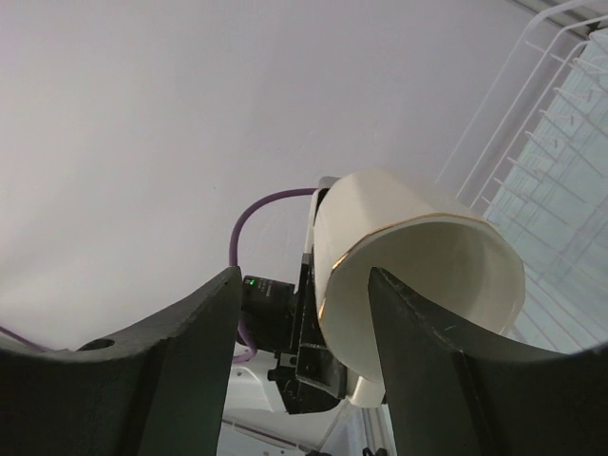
Operator: i need the depth for point (9,352)
A. 9.5 in
B. 2.8 in
C. 1.6 in
D. 5.2 in
Robot: C
Operator: How far back from the lens is point (241,135)?
A. 26.2 in
B. 15.4 in
C. 44.8 in
Robot: A
Operator: Which object lies further away from the lens, point (308,283) or point (117,274)?
A. point (308,283)
B. point (117,274)
Robot: B
Operator: What's the range from the camera to point (436,93)?
A. 64.0 in
B. 102.3 in
C. 40.0 in
D. 25.0 in
Robot: D
Operator: Tell me the distance from the viewpoint to point (376,299).
A. 2.8 in
B. 5.3 in
C. 10.2 in
Robot: B
Operator: What's the distance from my viewpoint to point (417,251)?
A. 7.2 in
B. 3.9 in
Robot: A
